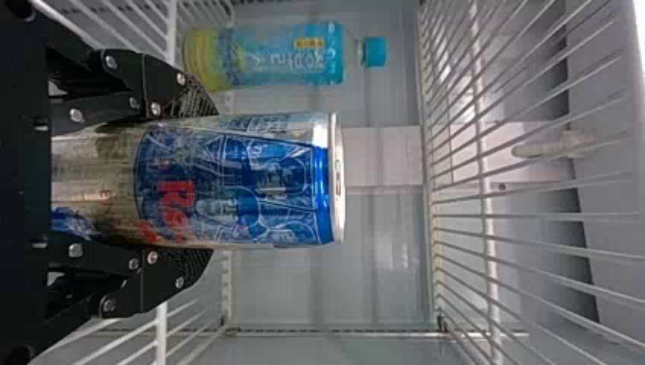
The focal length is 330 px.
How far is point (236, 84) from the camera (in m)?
0.35
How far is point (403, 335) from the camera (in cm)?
40.1
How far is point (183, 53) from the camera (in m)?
0.33
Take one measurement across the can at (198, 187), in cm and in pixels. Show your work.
Actual size ≈ 5.0 cm
Endpoints: (197, 119), (199, 247)
Size in the image = sqrt((199 - 197)^2 + (247 - 119)^2) = 128 px
